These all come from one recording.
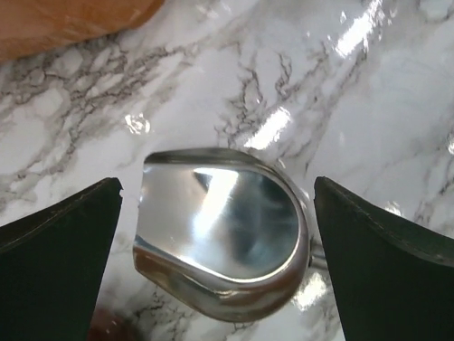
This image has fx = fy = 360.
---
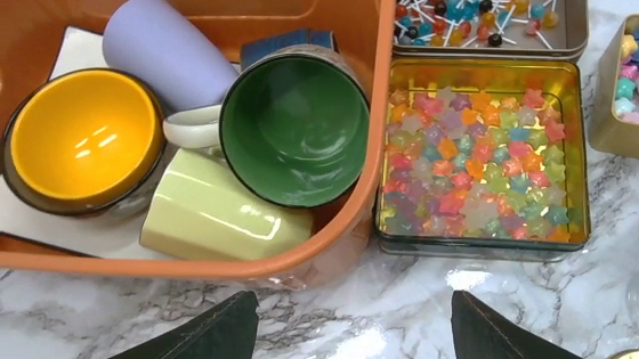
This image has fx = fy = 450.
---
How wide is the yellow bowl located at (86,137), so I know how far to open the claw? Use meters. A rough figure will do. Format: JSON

{"value_m": 0.11}

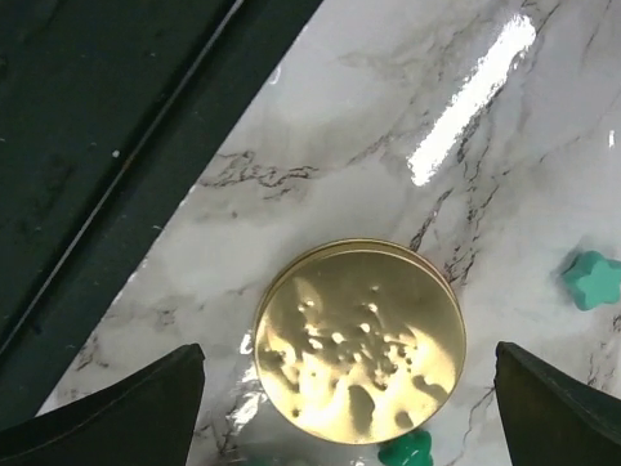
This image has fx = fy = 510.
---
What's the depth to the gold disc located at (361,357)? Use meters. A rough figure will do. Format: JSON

{"value_m": 0.20}

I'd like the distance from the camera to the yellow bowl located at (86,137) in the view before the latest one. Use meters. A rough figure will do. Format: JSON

{"value_m": 0.37}

